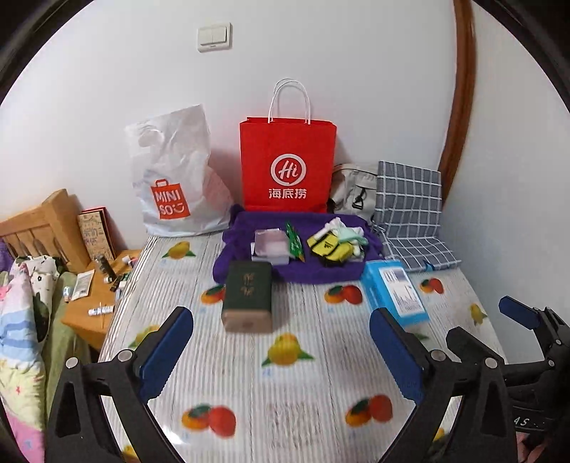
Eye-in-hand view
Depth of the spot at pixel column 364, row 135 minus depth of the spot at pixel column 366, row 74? 5.0 inches
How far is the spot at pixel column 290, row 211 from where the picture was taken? 23.3 inches
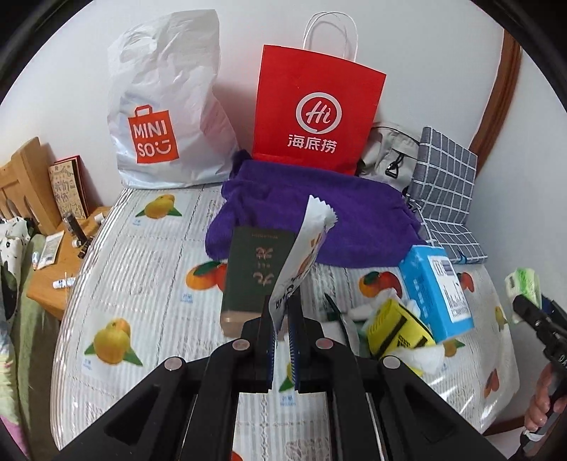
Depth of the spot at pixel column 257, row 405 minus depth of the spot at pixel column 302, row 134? -7.4 inches
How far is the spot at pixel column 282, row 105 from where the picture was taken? 13.0 inches
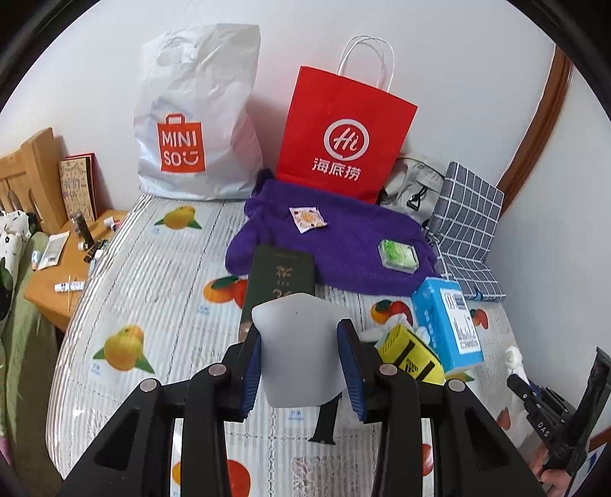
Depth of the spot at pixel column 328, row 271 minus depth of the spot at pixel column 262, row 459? 6.0 inches
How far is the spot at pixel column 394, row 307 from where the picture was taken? 14.4 inches
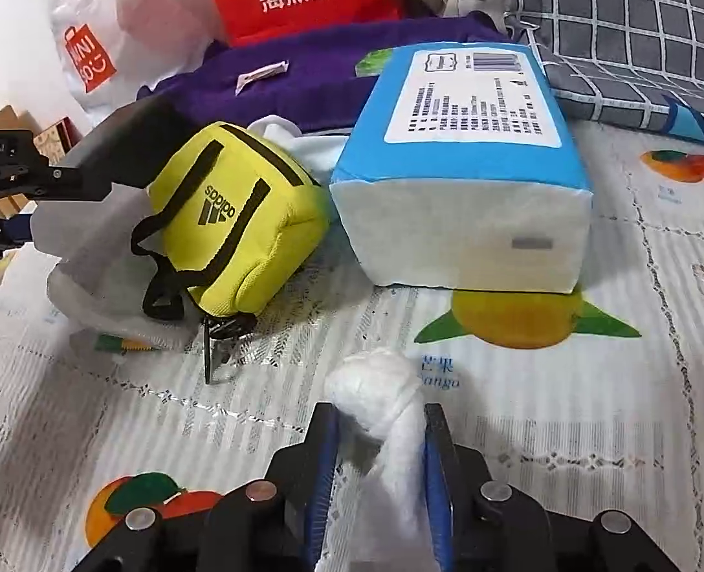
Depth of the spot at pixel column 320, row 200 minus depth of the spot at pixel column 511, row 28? -5.5 inches
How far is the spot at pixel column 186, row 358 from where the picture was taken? 6.6 inches
